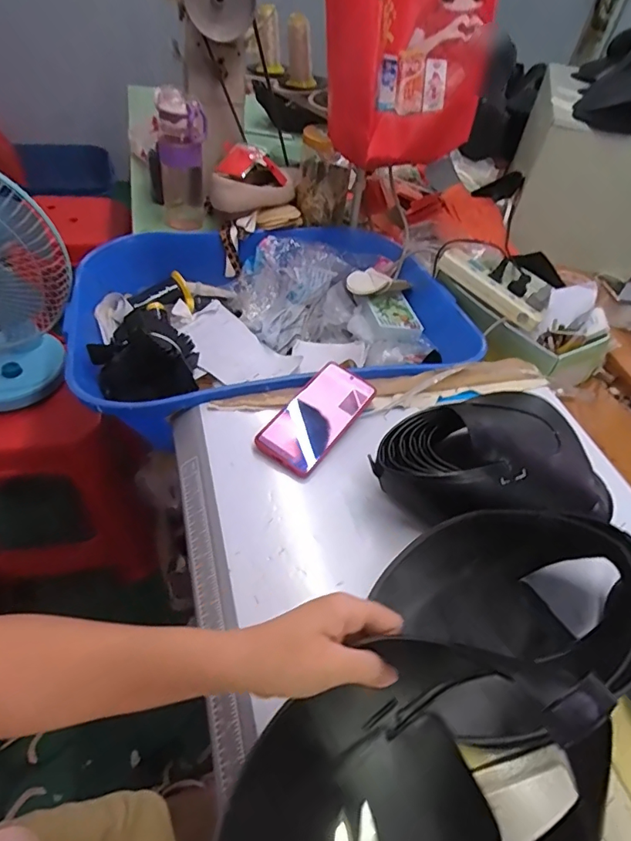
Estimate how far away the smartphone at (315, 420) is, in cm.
60.8
